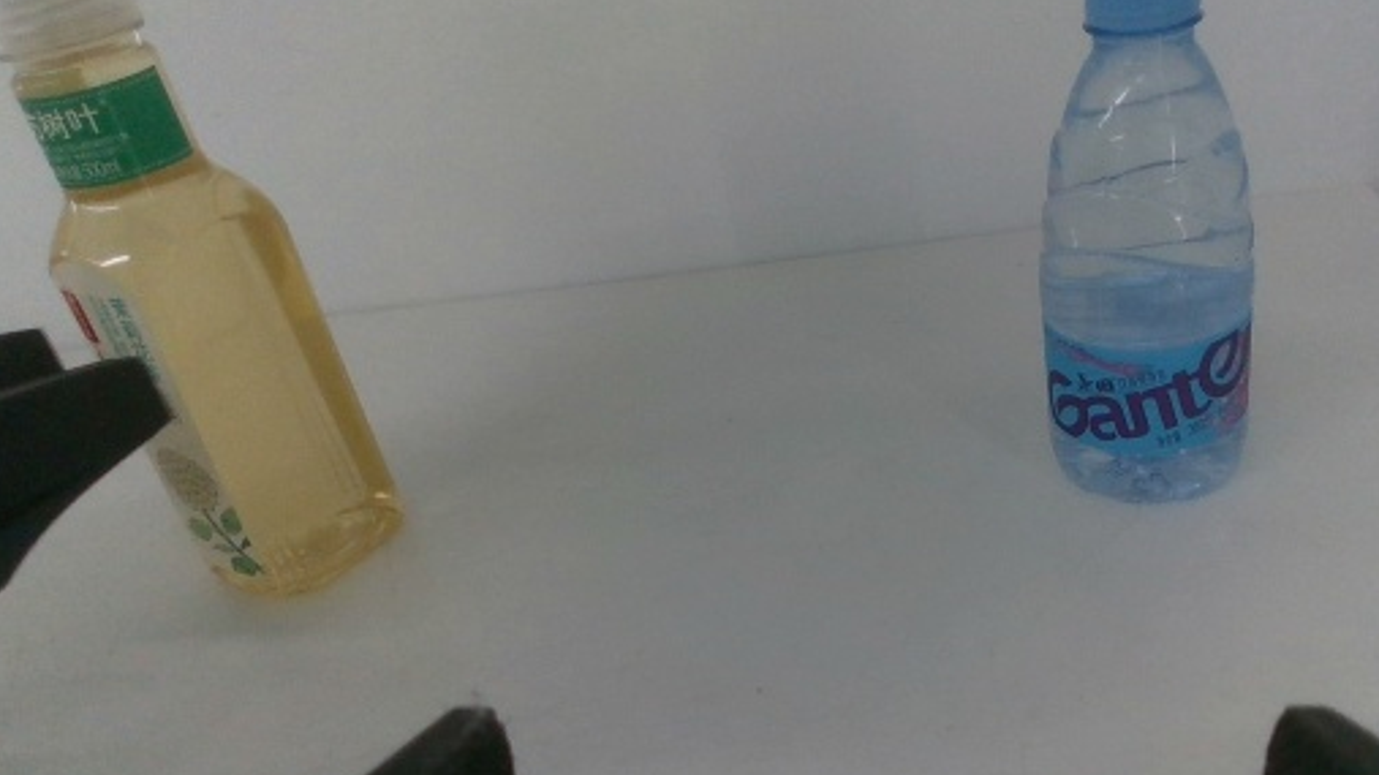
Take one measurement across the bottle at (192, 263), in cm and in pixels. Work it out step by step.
Physical span ≈ 6.8 cm
Opposite edges: (79, 323), (279, 218)
Span in pixels = sqrt((279 - 79)^2 + (323 - 218)^2) = 226 px
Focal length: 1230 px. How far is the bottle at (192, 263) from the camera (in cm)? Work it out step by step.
Depth = focal length * physical span / span in pixels = 1230 * 6.8 / 226 = 37.0 cm
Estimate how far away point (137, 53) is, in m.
0.363
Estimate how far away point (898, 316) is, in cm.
55.9
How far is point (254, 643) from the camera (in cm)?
41.5
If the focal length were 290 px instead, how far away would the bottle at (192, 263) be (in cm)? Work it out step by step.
Depth = focal length * physical span / span in pixels = 290 * 6.8 / 226 = 8.7 cm
